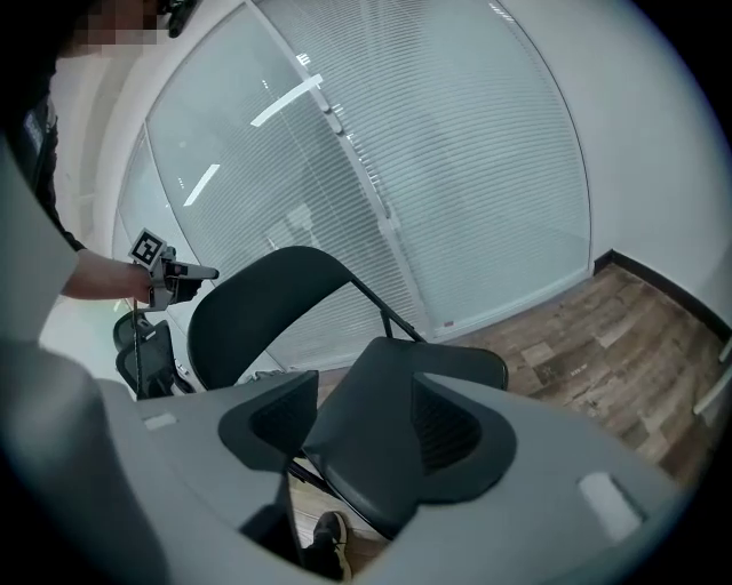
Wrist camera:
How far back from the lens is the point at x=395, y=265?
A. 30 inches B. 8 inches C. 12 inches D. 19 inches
A.
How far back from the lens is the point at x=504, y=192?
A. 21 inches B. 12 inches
A.
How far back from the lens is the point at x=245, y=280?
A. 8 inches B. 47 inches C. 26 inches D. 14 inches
D.
